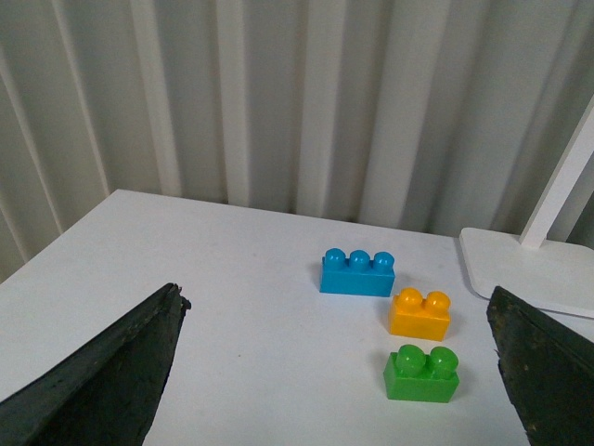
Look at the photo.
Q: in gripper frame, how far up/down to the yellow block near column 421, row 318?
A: The gripper should go 23.9 centimeters down.
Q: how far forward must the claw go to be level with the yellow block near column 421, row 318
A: Estimated 24.1 centimeters.
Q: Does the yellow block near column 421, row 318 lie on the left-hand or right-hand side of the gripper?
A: Easy: right.
